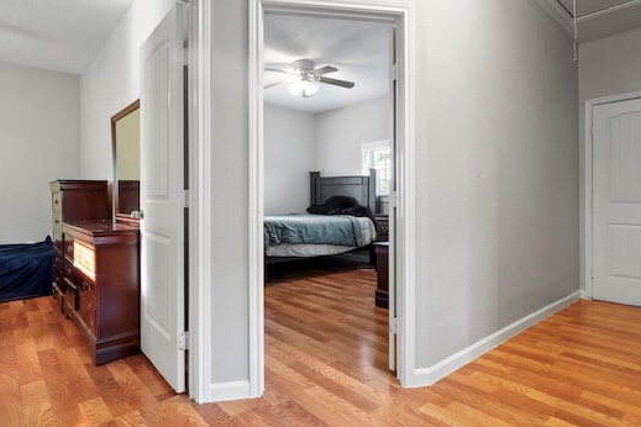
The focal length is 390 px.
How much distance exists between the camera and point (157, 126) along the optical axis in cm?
222

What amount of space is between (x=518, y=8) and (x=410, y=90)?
1537 millimetres

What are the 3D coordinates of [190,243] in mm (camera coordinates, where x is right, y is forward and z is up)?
(-611, 1871, -141)

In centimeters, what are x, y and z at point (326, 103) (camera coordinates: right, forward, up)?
(11, 659, 189)

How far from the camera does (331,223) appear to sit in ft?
16.8

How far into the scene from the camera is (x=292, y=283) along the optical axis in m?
4.72

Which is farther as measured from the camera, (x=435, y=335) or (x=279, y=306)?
(x=279, y=306)

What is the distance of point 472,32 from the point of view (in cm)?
236

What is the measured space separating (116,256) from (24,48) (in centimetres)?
360

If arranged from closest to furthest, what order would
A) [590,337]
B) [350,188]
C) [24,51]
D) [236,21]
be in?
[236,21], [590,337], [24,51], [350,188]

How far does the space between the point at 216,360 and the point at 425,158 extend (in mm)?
1477

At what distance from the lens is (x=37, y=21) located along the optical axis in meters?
3.79

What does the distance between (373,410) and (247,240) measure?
1.00 meters

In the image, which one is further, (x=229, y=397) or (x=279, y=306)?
(x=279, y=306)

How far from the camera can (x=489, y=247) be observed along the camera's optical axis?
253cm

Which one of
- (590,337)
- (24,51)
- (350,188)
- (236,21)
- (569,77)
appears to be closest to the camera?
(236,21)

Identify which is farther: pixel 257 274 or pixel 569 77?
pixel 569 77

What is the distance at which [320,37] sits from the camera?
3837mm

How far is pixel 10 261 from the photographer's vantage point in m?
3.86

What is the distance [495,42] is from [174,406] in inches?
114

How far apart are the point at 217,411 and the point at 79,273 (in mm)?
1616

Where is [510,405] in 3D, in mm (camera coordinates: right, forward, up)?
(914, 1863, -920)

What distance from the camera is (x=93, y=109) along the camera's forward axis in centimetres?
468
